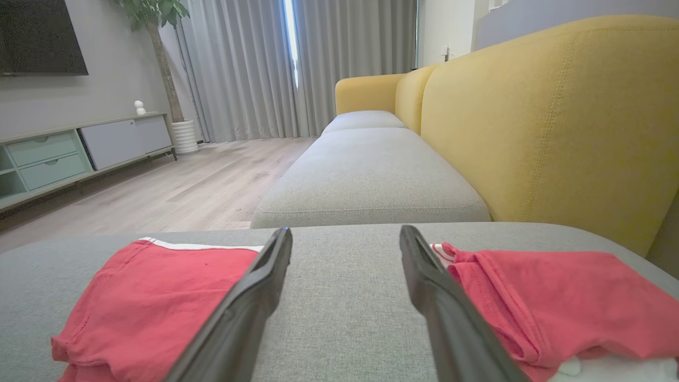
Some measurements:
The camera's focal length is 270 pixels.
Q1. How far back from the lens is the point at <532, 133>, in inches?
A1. approximately 19.4in

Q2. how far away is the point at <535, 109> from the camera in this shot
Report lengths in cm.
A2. approximately 48.5cm

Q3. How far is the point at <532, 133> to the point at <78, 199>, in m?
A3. approximately 2.639m

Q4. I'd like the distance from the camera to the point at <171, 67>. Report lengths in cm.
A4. approximately 325.5cm

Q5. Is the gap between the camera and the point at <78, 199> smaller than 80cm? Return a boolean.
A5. false

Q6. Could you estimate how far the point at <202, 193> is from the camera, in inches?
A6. approximately 70.5in

